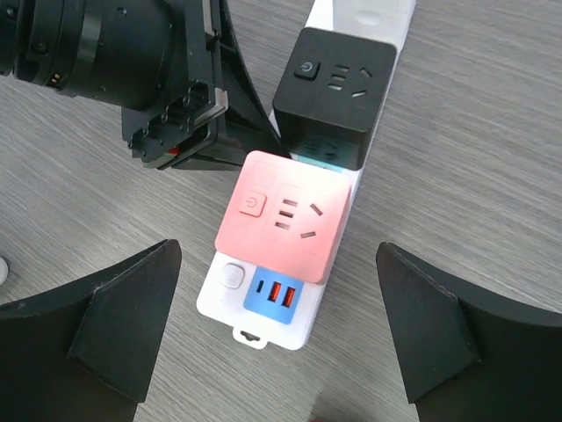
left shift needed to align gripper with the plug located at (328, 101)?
No.
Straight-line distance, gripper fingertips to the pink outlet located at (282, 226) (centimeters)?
Around 3.0 centimeters to the pink outlet located at (282, 226).
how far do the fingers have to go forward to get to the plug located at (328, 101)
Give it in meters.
Still 0.084 meters.
